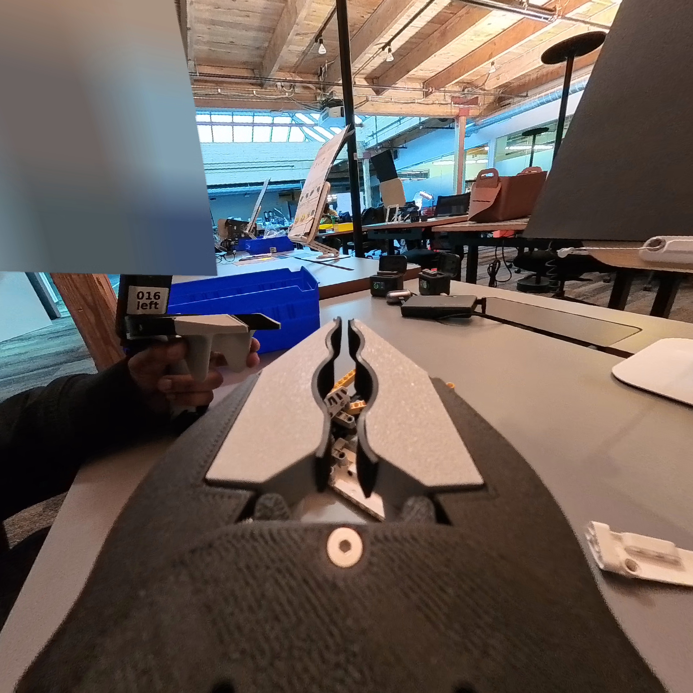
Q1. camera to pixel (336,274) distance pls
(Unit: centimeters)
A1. Maybe 93cm.

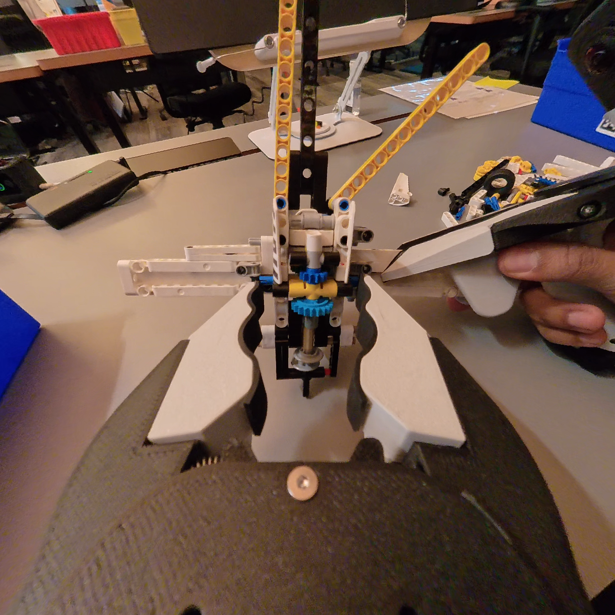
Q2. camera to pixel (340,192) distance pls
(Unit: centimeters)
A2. Maybe 14cm.

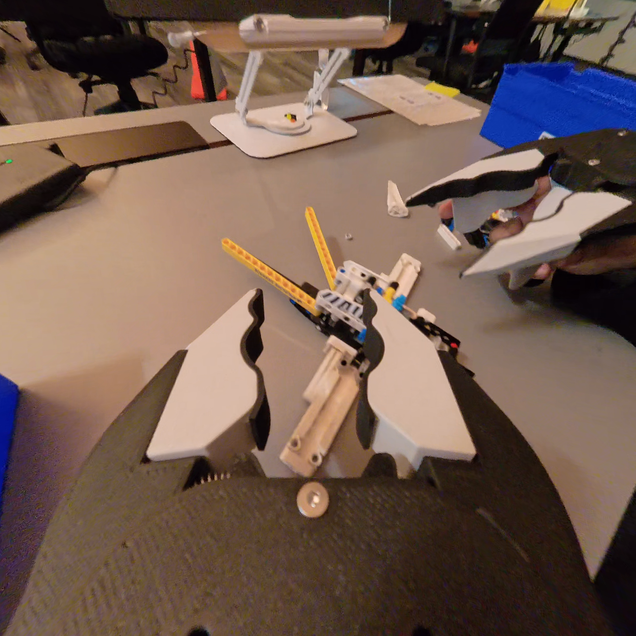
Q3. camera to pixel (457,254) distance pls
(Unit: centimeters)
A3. Maybe 32cm.

